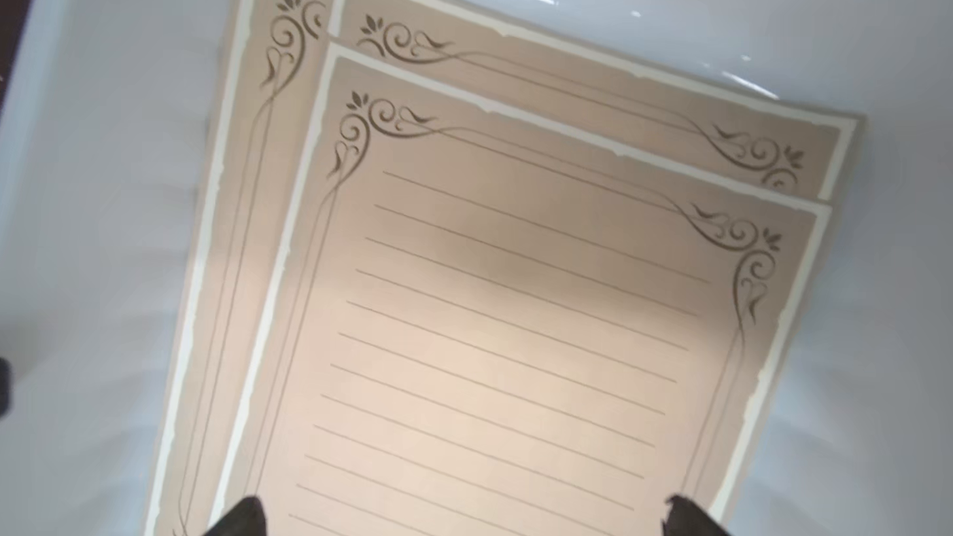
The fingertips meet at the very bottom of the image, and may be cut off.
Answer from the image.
Determine the displacement, expressed in the gripper frame, that brings the fingertips to the paper at pixel 779,145. Answer in a sentence.
Answer: The fingertips will meet the paper at pixel 779,145 after a gripper-frame move of 0.108 m to the right, 0.054 m up and 0.092 m forward.
